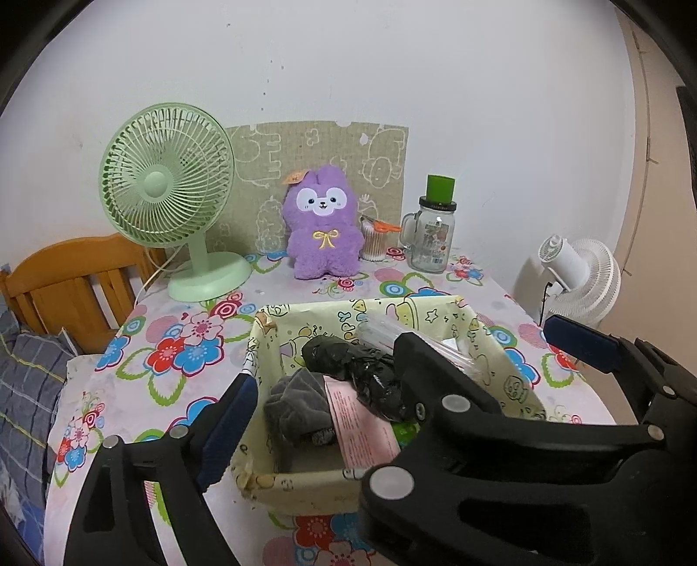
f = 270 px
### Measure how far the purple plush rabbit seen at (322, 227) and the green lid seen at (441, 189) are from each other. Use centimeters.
Roughly 22.2 cm.

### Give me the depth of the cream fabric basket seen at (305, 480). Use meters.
Roughly 0.106 m from the viewpoint.

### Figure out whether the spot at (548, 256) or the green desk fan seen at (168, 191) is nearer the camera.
The green desk fan seen at (168, 191) is closer.

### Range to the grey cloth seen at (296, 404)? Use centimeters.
The depth is 16.7 cm.

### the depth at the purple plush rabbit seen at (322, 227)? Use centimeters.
I'd estimate 44.4 cm.

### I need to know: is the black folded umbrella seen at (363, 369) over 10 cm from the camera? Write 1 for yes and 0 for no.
1

